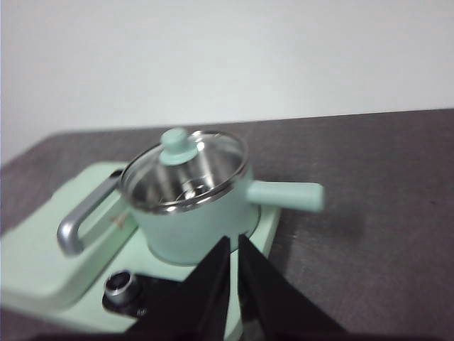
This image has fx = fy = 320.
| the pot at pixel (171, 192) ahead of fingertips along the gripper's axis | 10.6 inches |
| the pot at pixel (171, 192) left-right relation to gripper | Left |
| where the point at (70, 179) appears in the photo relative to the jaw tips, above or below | Above |
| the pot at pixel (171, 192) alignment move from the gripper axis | Left by 3.1 inches and down by 4.1 inches |
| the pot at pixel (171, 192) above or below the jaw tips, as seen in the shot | Above |
